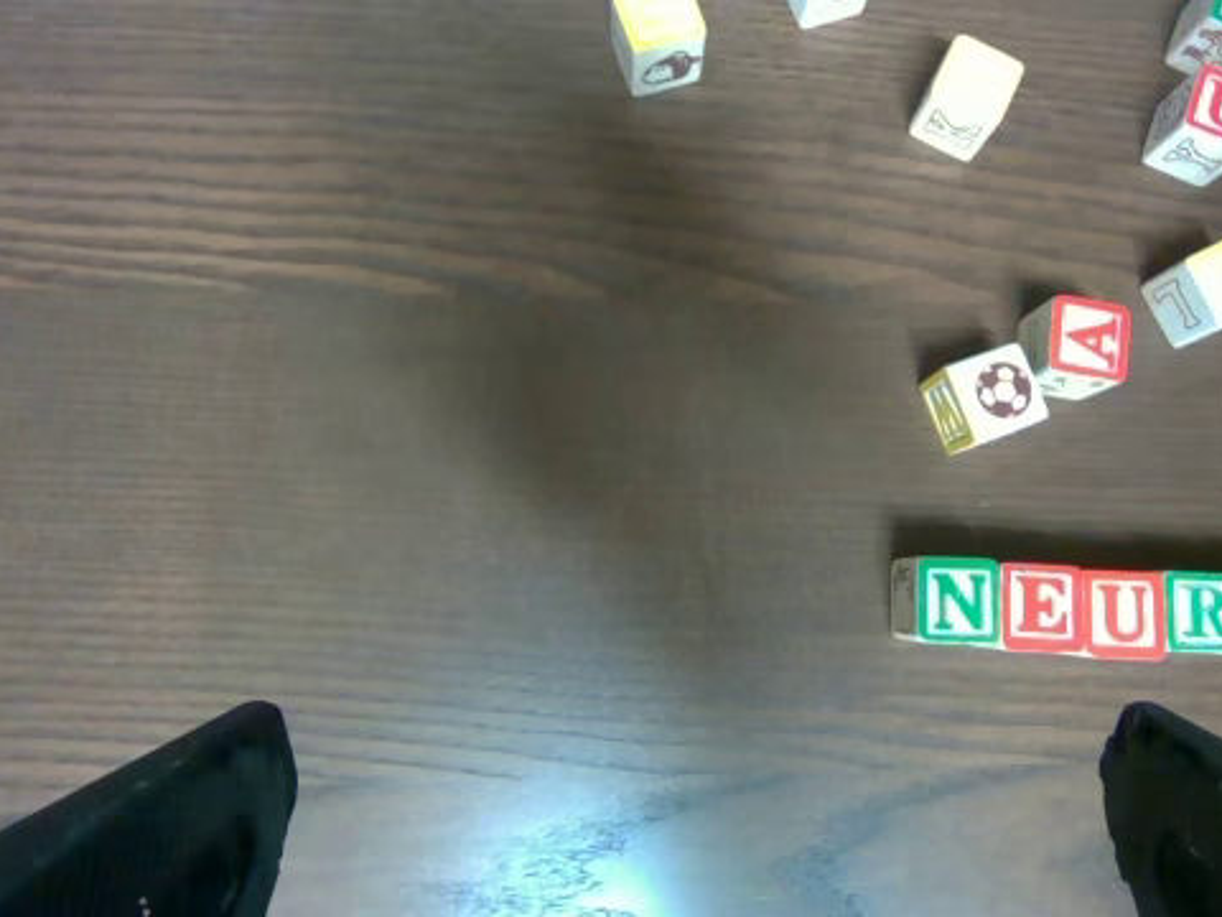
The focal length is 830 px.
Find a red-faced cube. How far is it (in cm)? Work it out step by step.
Pixel: (1078, 329)
Edge pixels: (1075, 296), (1075, 398)
Apparent size = 398 − 296 = 102 px
True size ≈ 3.8 cm
Depth = focal length × true size ÷ apparent size = 830 × 3.8 ÷ 102 = 30.9 cm
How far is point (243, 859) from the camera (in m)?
0.09
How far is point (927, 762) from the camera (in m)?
0.30
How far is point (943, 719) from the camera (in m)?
0.31
